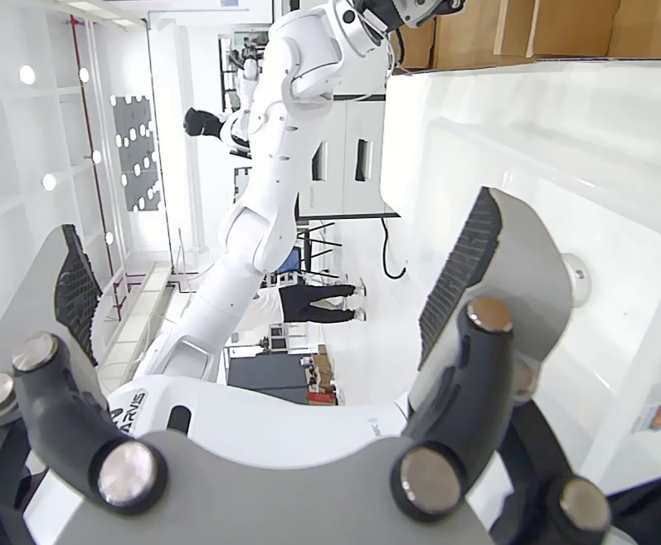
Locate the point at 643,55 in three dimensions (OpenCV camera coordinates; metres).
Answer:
(0.228, -0.155, 0.280)

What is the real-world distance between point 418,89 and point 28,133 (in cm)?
573.7

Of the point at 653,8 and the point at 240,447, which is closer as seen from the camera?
the point at 653,8

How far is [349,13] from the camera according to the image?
0.42 meters

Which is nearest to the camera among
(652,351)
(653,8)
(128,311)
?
(652,351)

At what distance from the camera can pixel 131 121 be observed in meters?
5.88

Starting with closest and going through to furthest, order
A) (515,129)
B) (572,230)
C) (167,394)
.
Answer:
(572,230)
(515,129)
(167,394)

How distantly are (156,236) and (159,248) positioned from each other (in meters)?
0.23

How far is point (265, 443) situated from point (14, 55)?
19.524 feet

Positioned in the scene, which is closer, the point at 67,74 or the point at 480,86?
the point at 480,86

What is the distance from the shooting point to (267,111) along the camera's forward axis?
0.50 metres

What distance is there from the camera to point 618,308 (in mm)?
339

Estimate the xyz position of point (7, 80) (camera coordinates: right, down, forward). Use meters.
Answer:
(-3.891, -2.255, 4.014)

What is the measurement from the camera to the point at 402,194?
2.597ft

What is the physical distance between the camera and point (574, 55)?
0.995ft

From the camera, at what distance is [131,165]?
243.78 inches

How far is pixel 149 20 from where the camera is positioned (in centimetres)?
522.7

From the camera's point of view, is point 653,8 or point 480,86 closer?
point 653,8

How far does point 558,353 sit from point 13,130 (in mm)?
5867

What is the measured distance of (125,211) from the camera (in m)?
6.54

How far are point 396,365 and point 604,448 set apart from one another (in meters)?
2.86

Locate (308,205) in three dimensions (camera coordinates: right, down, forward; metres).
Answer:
(-0.079, -0.188, 1.141)

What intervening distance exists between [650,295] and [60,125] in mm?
6590
